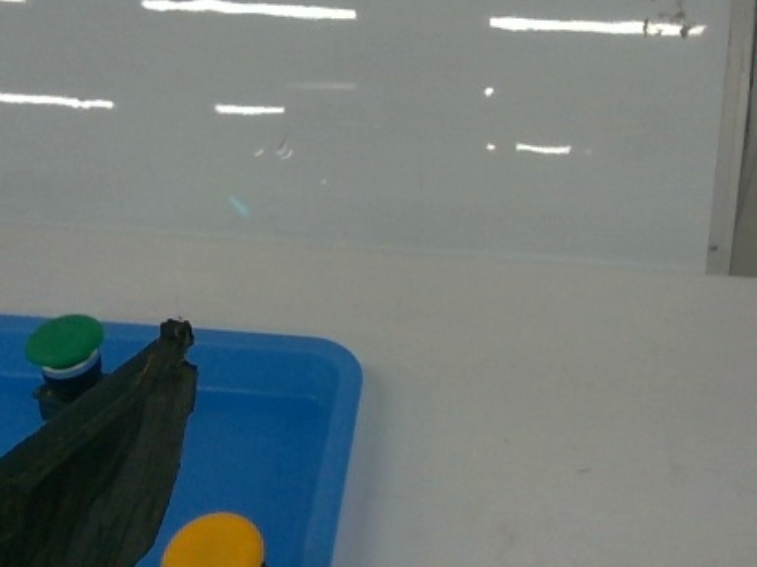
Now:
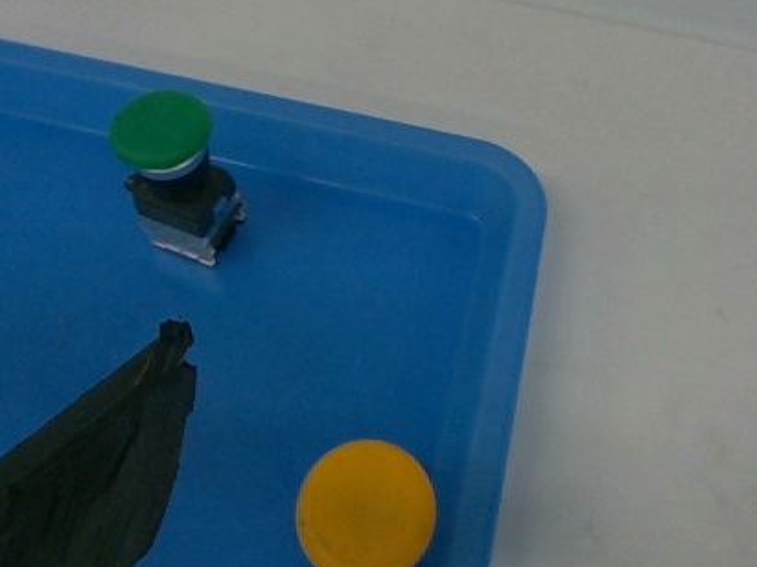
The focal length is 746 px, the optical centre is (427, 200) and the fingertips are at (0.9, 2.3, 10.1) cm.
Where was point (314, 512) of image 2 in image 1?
[174, 560]
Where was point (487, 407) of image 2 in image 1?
[317, 516]
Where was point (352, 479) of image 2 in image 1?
[203, 535]
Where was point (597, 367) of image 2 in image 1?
[412, 491]
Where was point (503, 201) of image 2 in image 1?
[330, 378]
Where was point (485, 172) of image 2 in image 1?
[316, 359]
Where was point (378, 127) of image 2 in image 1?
[232, 337]
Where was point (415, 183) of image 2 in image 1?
[263, 376]
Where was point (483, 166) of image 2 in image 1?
[314, 355]
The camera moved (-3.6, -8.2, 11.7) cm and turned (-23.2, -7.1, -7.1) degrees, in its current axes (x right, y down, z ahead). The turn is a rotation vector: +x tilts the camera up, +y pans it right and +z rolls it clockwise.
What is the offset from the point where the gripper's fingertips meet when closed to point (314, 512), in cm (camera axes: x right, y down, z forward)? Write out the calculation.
Match in image 1: (174, 560)
Lens distortion: small
Without the rotation = (174, 560) rotated by (23.2, 7.1, 7.1) degrees = (273, 204)
Disparity in y = 204 - 512 = -308 px
Pixels from centre = 204 - 200 = 4 px
Depth = (focal length * move down - pixels from centre * move ahead) / disparity = (746 * (-8.2) - 4 * 11.7) / (-308) = (-6117.2 - 46.8) / (-308) = -6164 / (-308) = 20.0 cm
Right of the camera = (x - centre x) * depth / focal length = (314 - 427) * 20.0 / 746 = -3.0 cm
Down from the camera = (y - centre y) * depth / focal length = (512 - 200) * 20.0 / 746 = 8.4 cm
Offset = (right, down, depth) - fingertips = (-3.0, 8.4, 20.0) - (0.9, 2.3, 10.1) = (-3.9, 6.1, 9.9) cm
Is that point where the fingertips would close? no
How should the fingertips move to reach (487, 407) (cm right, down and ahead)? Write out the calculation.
Match in image 1: (317, 516)
Lens distortion: small
Without the rotation = (317, 516) rotated by (23.2, 7.1, 7.1) degrees = (399, 187)
Disparity in y = 187 - 407 = -220 px
Pixels from centre = 187 - 200 = -13 px
Depth = (focal length * move down - pixels from centre * move ahead) / disparity = (746 * (-8.2) - (-13) * 11.7) / (-220) = (-6117.2 - (-152.1)) / (-220) = -5965.1 / (-220) = 27.1 cm
Right of the camera = (x - centre x) * depth / focal length = (487 - 427) * 27.1 / 746 = 2.2 cm
Down from the camera = (y - centre y) * depth / focal length = (407 - 200) * 27.1 / 746 = 7.5 cm
Offset = (right, down, depth) - fingertips = (2.2, 7.5, 27.1) - (0.9, 2.3, 10.1) = (1.3, 5.2, 17.0) cm
Is that point where the fingertips would close? no
